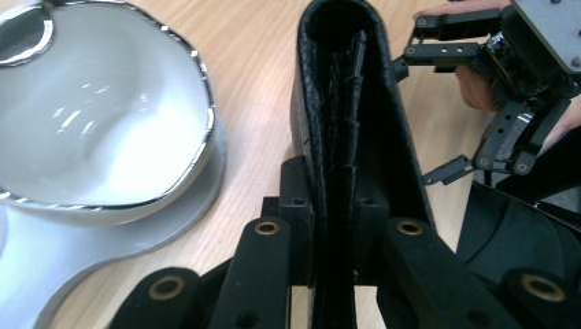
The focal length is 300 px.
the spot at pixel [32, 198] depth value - 0.156 m
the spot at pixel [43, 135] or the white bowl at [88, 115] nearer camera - the spot at pixel [43, 135]
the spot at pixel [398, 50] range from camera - 0.345 m
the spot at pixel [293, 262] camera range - 0.081 m
